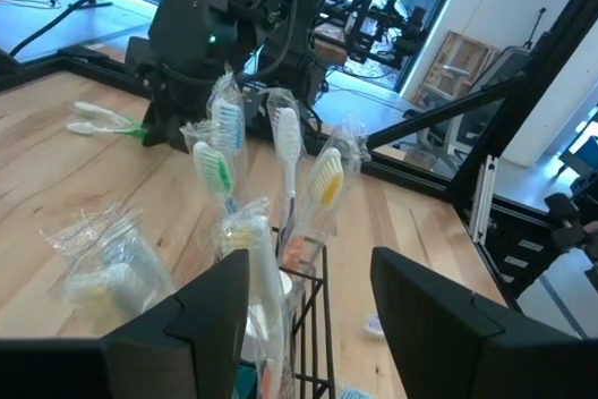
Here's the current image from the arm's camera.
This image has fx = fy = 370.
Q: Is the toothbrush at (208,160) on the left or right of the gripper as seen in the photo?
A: left
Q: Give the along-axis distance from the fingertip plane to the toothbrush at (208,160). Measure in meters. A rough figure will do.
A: 0.08
